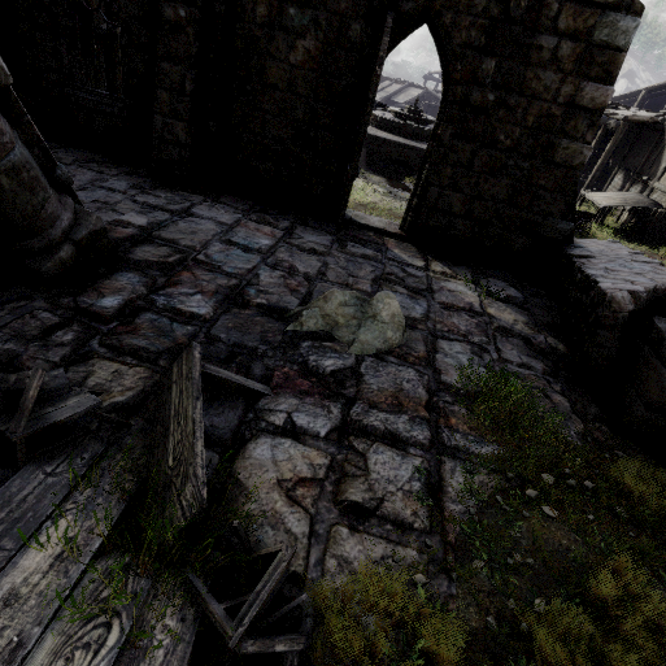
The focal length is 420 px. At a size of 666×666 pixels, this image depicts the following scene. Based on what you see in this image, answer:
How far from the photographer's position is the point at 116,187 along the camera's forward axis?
777 centimetres

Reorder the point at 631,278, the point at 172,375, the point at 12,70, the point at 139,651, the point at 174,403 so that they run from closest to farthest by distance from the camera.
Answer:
1. the point at 139,651
2. the point at 174,403
3. the point at 172,375
4. the point at 631,278
5. the point at 12,70

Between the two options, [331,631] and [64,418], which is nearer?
[331,631]

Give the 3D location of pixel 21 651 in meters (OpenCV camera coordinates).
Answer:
(-1.44, 1.46, 1.92)

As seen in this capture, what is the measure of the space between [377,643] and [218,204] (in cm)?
767

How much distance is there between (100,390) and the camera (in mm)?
3908

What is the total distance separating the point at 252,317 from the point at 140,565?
3.34 metres

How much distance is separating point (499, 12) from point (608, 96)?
7.82 feet

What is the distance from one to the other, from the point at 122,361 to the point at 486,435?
155 inches

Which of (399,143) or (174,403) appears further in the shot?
(399,143)

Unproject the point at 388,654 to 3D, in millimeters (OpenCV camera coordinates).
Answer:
(350, 2055, 2752)

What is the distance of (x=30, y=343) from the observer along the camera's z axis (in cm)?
415

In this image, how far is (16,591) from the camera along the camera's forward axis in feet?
7.00

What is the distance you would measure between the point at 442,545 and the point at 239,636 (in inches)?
73.7

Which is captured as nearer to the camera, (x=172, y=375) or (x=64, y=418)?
(x=64, y=418)

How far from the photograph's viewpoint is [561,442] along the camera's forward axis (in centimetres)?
482

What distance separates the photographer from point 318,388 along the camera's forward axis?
463cm

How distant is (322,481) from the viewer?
3710mm

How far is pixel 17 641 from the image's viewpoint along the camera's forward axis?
6.36 ft

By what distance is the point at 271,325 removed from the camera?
538 cm

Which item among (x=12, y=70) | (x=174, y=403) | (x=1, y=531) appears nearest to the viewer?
(x=1, y=531)

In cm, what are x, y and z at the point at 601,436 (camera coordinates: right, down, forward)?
(320, 123, 514)

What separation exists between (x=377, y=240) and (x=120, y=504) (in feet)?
23.4
